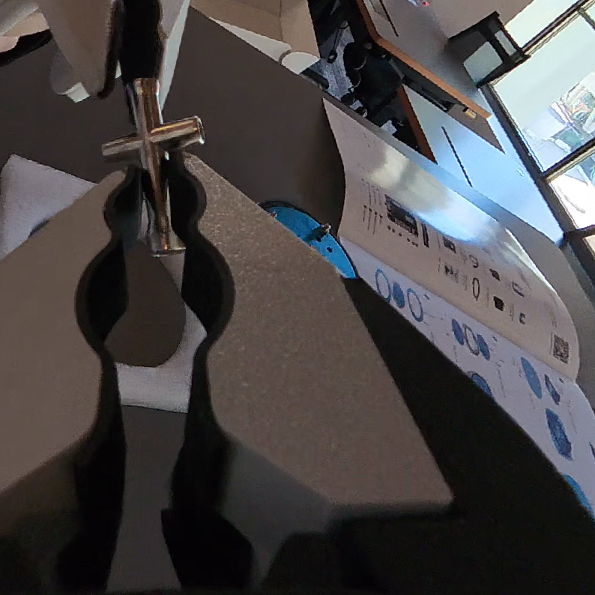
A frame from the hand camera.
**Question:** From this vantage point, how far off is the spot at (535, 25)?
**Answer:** ~503.0 centimeters

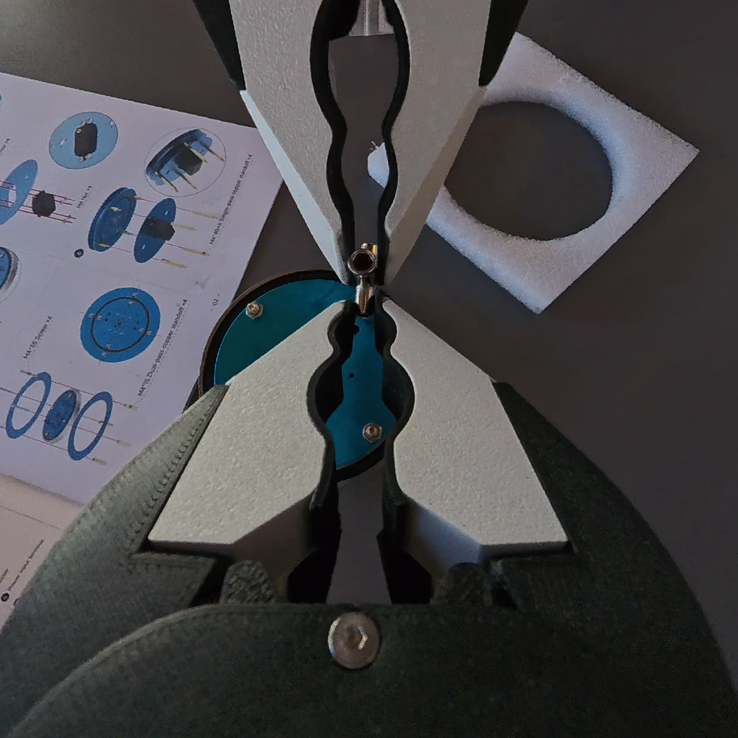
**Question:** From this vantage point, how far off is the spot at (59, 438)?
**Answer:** ~19.7 centimeters

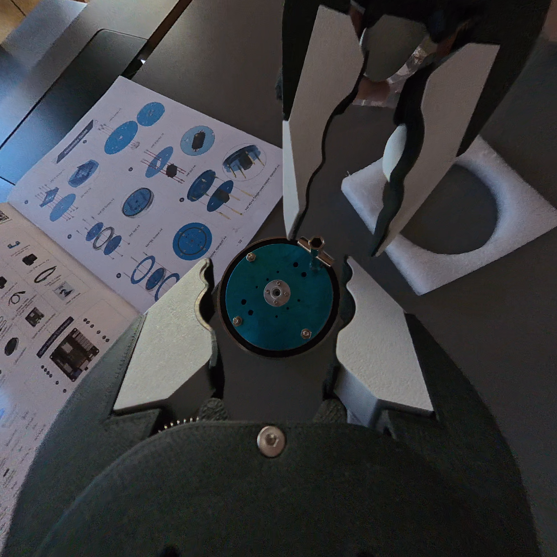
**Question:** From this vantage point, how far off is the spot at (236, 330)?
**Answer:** ~17.2 centimeters

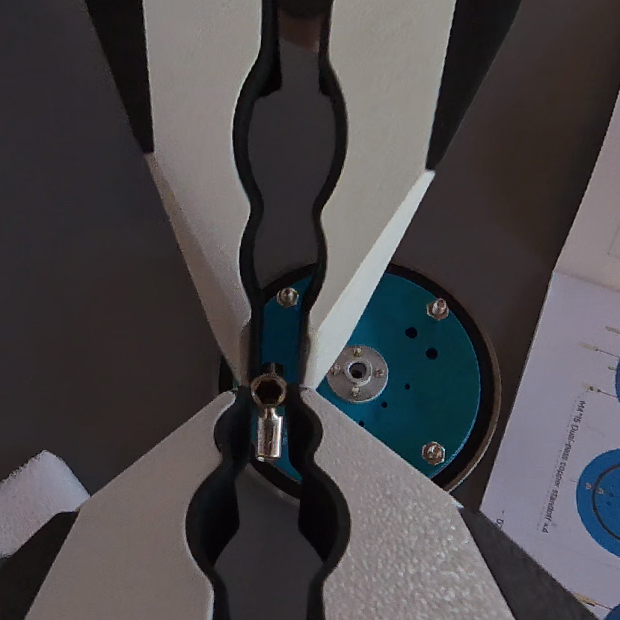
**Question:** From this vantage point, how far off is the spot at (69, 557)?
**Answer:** ~7.9 centimeters

